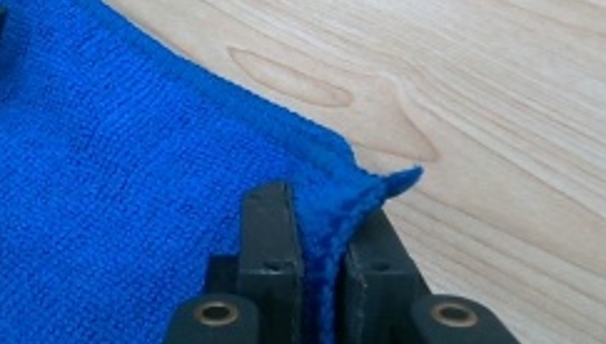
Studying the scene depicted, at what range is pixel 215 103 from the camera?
11.7 cm

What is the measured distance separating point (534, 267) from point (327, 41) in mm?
76

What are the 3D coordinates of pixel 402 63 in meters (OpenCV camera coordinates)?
(0.025, -0.028, 0.144)

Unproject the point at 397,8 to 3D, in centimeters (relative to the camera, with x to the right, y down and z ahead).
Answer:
(2.6, -4.5, 15.5)

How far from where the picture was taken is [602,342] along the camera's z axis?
0.11m

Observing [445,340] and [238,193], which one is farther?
[238,193]

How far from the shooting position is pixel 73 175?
0.339 ft

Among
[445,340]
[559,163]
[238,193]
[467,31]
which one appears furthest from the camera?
[467,31]

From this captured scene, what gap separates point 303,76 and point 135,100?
0.04 meters

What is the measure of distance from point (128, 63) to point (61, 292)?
58mm

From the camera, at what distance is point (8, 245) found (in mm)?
94

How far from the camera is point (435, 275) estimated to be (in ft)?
0.37

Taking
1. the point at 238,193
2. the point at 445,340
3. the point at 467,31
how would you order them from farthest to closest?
the point at 467,31 > the point at 238,193 > the point at 445,340

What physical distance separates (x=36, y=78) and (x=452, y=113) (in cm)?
9.9

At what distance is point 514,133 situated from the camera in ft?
0.43

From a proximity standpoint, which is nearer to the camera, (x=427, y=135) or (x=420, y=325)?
(x=420, y=325)

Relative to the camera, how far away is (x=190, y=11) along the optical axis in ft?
0.51

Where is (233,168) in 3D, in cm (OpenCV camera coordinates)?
(-1.4, -0.1, 10.4)

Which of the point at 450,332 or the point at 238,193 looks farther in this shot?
the point at 238,193

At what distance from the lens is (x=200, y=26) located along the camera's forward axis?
152 mm

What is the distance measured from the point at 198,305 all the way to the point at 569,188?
0.09 meters

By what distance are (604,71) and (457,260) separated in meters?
0.07

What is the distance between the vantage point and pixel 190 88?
121 mm
